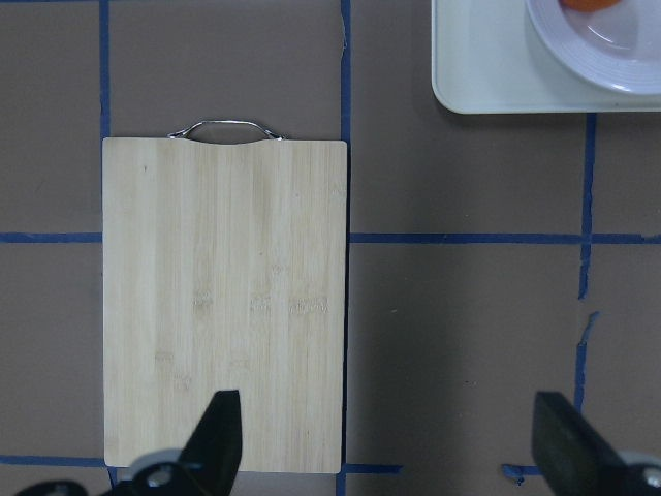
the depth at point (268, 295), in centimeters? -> About 47.7 centimeters.
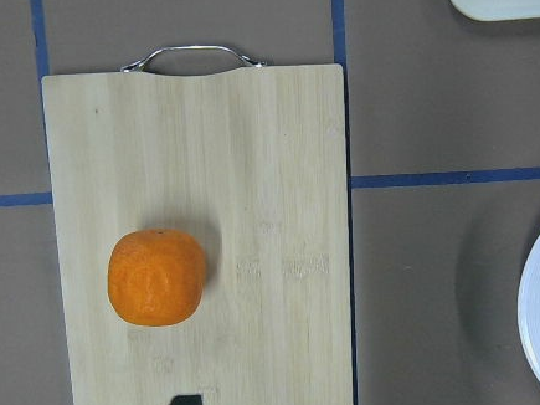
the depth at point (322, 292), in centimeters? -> About 47.7 centimeters.
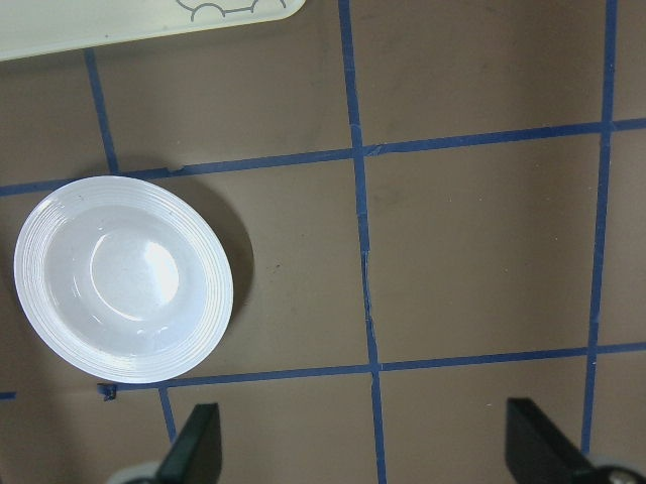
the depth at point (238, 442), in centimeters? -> About 55.7 centimeters.
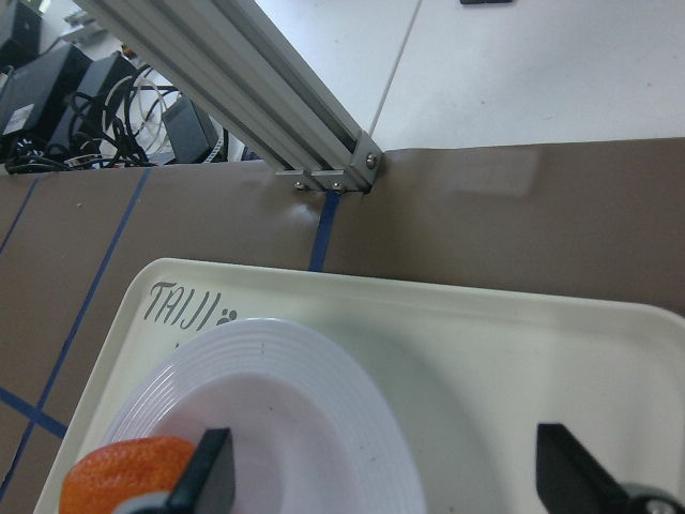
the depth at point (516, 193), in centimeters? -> About 26.4 centimeters.
